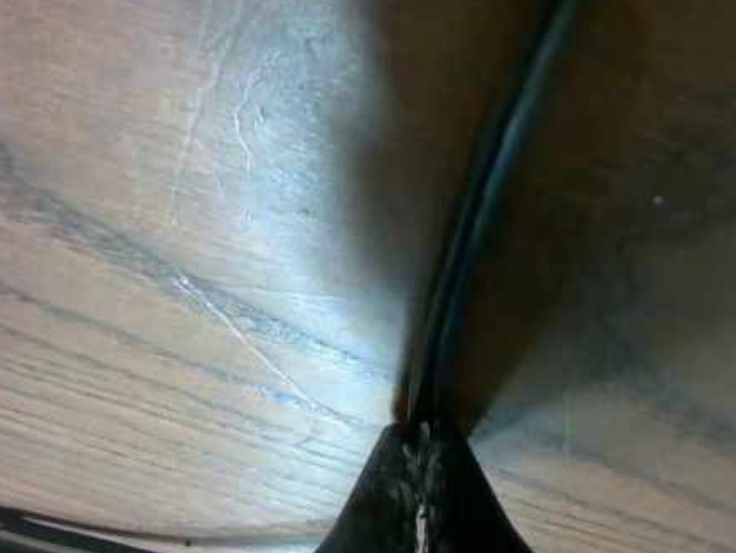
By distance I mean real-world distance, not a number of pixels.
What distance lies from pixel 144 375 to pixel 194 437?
0.018 meters

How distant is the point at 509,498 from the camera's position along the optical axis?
0.100 m

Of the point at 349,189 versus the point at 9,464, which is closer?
the point at 349,189

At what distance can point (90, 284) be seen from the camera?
0.090 meters

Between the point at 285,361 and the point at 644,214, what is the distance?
5.8cm

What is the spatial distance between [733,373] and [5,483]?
16.7cm

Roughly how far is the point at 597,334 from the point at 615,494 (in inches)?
1.49

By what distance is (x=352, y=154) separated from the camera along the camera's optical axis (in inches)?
2.56

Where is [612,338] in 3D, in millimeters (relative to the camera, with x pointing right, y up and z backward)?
(33, -8, -72)

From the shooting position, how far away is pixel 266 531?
0.429ft

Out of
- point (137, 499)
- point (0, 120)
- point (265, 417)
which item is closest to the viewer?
point (0, 120)

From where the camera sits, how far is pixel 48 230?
8.5cm

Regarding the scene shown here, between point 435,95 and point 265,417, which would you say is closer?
point 435,95

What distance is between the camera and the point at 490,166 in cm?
6.2

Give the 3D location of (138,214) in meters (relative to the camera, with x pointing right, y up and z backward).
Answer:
(-0.032, 0.009, -0.079)

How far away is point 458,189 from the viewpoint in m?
0.064

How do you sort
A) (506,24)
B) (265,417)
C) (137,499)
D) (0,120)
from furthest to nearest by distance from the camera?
(137,499) → (265,417) → (0,120) → (506,24)

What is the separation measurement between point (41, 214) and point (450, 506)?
71 mm

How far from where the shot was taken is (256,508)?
0.124 m

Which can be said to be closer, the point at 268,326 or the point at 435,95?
the point at 435,95

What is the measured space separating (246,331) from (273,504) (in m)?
0.053

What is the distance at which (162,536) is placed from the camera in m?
0.146

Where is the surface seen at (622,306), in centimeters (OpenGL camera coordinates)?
(3.3, -0.4, -6.9)
